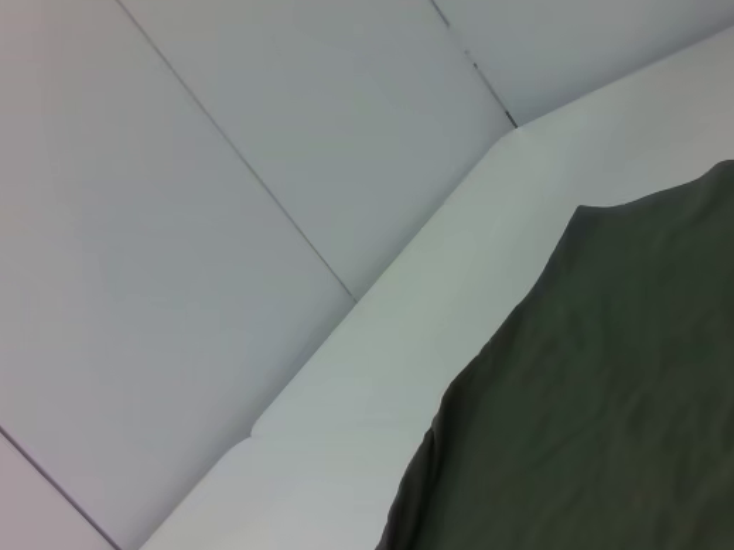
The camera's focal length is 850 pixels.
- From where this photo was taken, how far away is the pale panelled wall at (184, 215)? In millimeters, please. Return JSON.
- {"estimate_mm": 924}
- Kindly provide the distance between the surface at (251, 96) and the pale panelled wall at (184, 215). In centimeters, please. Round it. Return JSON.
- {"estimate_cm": 17}
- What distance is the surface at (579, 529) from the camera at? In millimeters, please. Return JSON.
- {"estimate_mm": 422}
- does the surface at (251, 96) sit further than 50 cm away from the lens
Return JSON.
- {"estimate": true}
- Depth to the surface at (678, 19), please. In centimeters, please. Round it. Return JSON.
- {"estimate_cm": 98}
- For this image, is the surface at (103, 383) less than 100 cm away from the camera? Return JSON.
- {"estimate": true}
